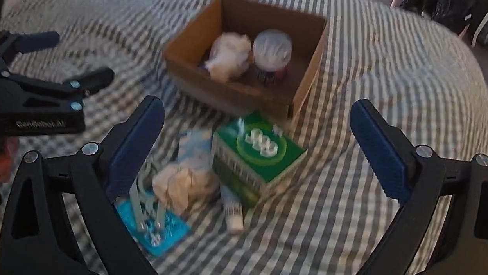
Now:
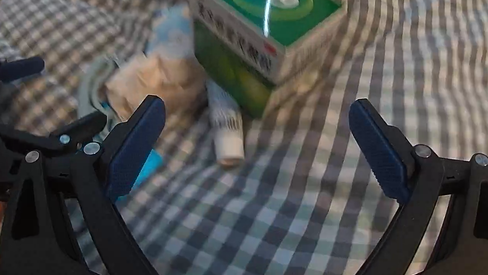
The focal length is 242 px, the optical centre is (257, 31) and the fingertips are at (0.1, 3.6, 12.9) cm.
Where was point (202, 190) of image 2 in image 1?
[219, 245]
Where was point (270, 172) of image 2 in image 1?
[257, 237]
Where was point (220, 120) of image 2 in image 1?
[230, 208]
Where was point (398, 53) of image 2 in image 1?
[345, 169]
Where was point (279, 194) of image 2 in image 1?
[262, 247]
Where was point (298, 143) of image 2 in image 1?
[274, 222]
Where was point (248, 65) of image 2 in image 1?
[247, 185]
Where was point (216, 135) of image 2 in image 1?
[226, 216]
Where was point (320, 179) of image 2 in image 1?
[284, 242]
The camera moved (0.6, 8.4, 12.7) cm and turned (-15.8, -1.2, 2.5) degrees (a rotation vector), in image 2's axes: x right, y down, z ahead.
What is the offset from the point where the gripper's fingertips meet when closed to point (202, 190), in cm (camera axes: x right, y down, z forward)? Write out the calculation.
In image 1: (219, 245)
Lens distortion: too large to triangulate
Depth by eye: about 12.9 cm
Right of the camera: about -3.6 cm
Down from the camera: about 10.3 cm
Offset = (right, down, depth) - fingertips = (-3.6, 10.3, 12.9) - (0.1, 3.6, 12.9) = (-3.7, 6.7, 0.0) cm
Between the fingers? no
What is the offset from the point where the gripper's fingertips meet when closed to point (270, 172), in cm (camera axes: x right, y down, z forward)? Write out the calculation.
In image 1: (257, 237)
Lens distortion: too large to triangulate
Depth by eye: about 13.5 cm
Right of the camera: about 0.8 cm
Down from the camera: about 9.0 cm
Offset = (right, down, depth) - fingertips = (0.8, 9.0, 13.5) - (0.1, 3.6, 12.9) = (0.7, 5.4, 0.6) cm
Between the fingers? no
